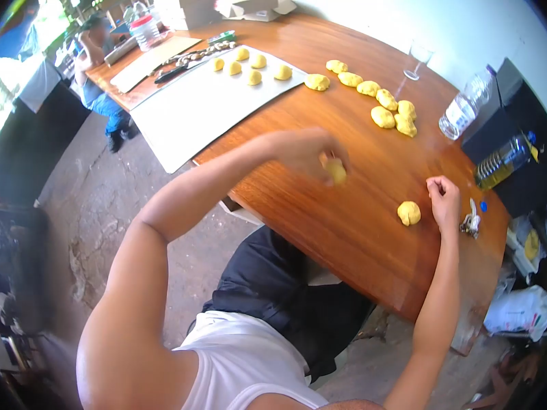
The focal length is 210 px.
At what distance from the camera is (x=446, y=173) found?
0.395 m

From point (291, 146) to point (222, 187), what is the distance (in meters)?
0.110

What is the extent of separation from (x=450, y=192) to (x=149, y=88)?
89.1cm

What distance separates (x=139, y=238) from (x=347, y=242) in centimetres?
32.6

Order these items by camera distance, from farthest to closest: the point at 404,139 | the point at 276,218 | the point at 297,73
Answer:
1. the point at 297,73
2. the point at 404,139
3. the point at 276,218

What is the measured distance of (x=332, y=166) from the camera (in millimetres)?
338

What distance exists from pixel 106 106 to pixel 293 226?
163.5cm

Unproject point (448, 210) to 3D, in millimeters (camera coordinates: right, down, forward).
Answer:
(337, 12, 300)

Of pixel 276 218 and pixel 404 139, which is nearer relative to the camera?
pixel 276 218

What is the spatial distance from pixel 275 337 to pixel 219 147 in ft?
1.392

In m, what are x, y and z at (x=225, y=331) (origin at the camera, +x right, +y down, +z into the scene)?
(-0.099, 0.262, 0.371)

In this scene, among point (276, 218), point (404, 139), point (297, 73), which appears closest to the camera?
point (276, 218)

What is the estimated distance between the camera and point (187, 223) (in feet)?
0.975

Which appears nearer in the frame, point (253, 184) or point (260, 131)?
point (253, 184)

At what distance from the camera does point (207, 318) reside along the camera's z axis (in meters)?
0.455

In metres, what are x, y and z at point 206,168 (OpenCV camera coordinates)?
(-0.092, -0.050, 0.276)

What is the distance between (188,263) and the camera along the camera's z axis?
1.099m

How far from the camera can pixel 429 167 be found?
1.322 feet

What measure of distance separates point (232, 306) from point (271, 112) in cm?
47.1

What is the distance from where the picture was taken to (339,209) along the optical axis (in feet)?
1.236

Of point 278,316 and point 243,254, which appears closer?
point 278,316

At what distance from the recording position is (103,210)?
1.257 meters

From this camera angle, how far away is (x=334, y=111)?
46.2cm
